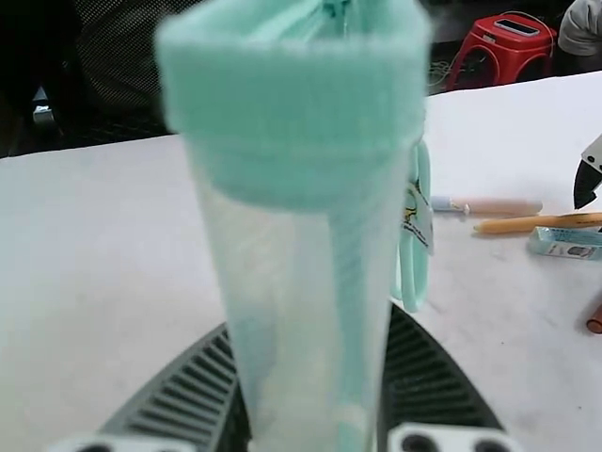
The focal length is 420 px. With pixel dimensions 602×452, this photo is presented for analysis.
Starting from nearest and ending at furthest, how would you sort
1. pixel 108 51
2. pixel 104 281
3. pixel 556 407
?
pixel 556 407, pixel 104 281, pixel 108 51

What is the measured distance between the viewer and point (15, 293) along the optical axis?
30.0cm

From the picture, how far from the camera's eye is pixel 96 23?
642 millimetres

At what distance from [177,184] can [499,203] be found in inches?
10.23

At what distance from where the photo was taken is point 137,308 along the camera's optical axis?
28.2cm

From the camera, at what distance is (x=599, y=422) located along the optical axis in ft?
0.690

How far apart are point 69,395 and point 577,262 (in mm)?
324

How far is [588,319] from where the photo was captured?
250mm

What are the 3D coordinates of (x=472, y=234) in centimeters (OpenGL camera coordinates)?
(12.0, -0.7, -30.1)

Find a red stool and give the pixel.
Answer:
(503, 39)

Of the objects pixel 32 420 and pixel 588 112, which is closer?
pixel 32 420

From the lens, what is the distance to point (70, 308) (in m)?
0.287

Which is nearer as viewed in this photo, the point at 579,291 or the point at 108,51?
the point at 579,291

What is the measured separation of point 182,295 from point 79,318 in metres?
0.068

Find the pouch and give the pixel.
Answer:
[301,188]

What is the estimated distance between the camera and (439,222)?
315mm

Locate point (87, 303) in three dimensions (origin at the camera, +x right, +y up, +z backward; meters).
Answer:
(-0.145, -0.054, -0.288)

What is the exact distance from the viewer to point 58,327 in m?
0.277

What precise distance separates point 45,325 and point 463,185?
314 mm
